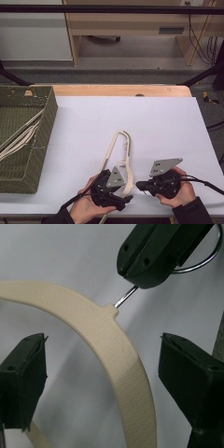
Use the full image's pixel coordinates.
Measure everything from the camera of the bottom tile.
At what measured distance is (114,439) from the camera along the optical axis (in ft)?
0.378

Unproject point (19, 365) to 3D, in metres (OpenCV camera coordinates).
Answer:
(-0.032, 0.010, 0.066)

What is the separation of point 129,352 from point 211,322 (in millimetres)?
97

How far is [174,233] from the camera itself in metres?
0.087

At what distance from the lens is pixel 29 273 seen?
16.0 cm

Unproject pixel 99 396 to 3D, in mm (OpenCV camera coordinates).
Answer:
(-8, 37, 126)

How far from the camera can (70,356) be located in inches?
5.28

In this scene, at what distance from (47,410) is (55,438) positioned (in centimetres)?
1.6

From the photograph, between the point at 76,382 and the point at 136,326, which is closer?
the point at 76,382

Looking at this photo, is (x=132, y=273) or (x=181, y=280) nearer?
(x=132, y=273)

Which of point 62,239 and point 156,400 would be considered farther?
point 62,239

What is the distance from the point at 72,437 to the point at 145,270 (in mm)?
96

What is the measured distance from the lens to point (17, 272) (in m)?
0.159

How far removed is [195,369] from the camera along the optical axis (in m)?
0.074

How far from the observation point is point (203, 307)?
0.564ft

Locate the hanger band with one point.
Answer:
(104, 331)

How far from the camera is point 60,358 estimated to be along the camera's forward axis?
0.433 ft

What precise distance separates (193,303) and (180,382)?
0.346 feet
